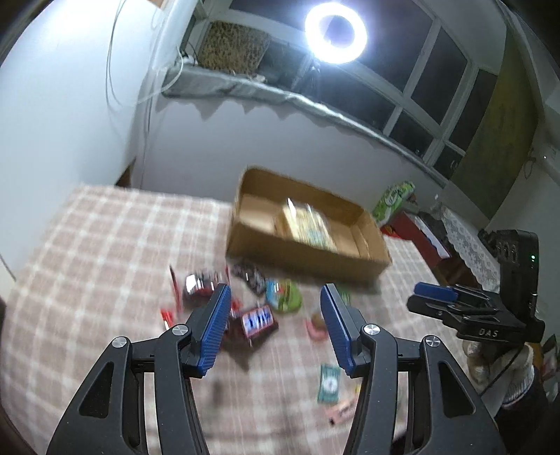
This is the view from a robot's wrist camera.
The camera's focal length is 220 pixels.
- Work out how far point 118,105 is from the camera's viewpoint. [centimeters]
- Roughly 34.9 centimeters.
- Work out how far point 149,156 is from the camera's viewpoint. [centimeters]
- Roughly 63.7 centimeters.
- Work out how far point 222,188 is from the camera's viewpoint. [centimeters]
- Roughly 79.3 centimeters.
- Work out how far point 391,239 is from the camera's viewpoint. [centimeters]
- Roughly 51.4 centimeters.
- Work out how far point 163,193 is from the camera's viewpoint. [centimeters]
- Roughly 74.7 centimeters.
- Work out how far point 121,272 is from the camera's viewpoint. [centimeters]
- Roughly 20.3 centimeters.
